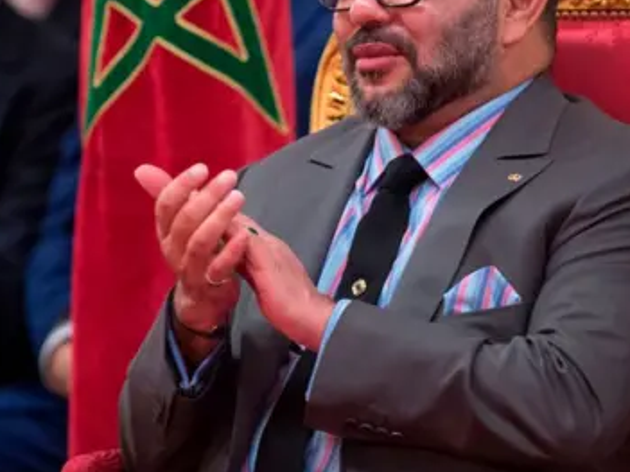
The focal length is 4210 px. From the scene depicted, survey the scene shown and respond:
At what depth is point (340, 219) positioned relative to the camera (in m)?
5.36

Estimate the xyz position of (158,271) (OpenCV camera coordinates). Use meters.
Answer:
(-0.24, 0.06, 6.55)

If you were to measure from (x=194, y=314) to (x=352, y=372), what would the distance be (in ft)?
1.16

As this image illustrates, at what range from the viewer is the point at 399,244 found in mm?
5156

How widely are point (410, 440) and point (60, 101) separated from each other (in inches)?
139

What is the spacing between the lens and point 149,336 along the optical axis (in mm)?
5299

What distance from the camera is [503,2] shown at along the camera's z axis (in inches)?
210

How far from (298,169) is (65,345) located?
6.82ft

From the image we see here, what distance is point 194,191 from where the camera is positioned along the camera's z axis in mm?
4884

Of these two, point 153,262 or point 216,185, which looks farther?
point 153,262

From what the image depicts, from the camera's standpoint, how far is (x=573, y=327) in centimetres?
476

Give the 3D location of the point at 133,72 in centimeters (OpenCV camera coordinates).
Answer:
(-28, -25, 648)

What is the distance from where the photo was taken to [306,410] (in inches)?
192

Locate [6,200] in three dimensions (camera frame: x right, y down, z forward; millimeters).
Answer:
(-594, -69, 8114)

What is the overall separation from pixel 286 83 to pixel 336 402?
186 centimetres

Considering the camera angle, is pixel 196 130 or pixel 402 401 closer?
pixel 402 401

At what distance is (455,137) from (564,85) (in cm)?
48

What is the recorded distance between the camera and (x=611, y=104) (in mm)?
5664

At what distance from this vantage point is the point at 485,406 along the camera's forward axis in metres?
4.70

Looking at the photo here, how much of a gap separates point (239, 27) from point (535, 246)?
1576 millimetres

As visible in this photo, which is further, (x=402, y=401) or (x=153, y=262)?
(x=153, y=262)
